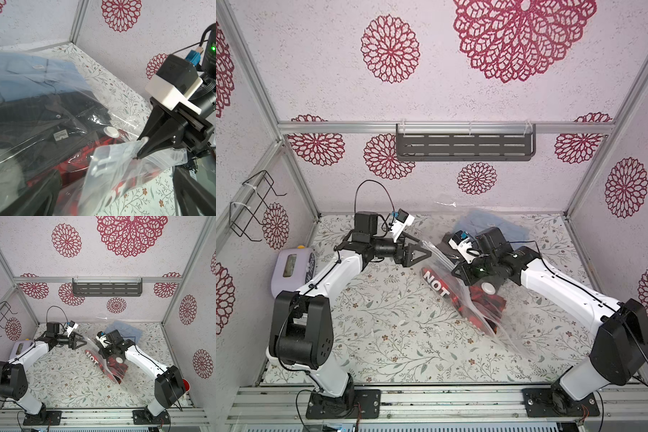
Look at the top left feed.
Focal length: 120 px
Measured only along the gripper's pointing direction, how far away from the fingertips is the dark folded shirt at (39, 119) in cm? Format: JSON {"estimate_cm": 20.5}
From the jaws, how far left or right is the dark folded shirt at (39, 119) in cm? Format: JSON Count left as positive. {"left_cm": 20.8}
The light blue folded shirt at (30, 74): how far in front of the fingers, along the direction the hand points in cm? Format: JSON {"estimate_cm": 32.6}
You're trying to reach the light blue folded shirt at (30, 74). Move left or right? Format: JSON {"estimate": "left"}
